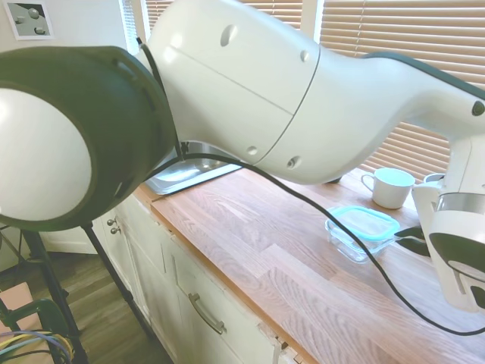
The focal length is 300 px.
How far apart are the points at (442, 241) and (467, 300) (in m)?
0.208
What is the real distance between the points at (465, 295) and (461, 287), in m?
0.012
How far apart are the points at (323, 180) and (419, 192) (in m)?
0.354
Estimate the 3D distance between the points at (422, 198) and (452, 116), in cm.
23.7
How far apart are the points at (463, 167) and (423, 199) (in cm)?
18.1
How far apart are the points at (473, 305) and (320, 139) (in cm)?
40.3
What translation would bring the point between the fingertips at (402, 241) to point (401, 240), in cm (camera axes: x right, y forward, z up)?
-1.0, -1.4, 0.4
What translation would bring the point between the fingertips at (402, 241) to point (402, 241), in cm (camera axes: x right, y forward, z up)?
-1.0, -1.5, 0.3
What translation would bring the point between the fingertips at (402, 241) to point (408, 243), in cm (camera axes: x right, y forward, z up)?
-0.8, -3.5, 0.4
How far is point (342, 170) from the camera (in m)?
0.205
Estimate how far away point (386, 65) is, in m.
0.230
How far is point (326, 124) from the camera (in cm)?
18.6
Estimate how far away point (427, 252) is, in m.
0.504
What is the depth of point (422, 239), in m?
0.509
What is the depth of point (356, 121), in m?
0.193
